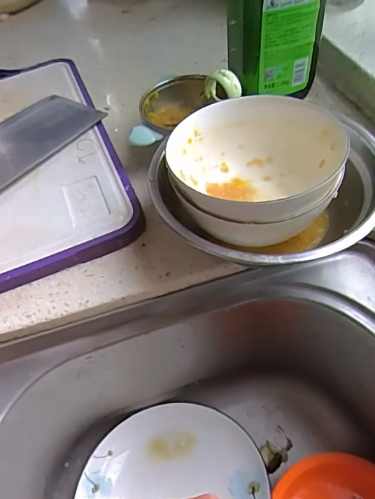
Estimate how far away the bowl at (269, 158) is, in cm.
34.1
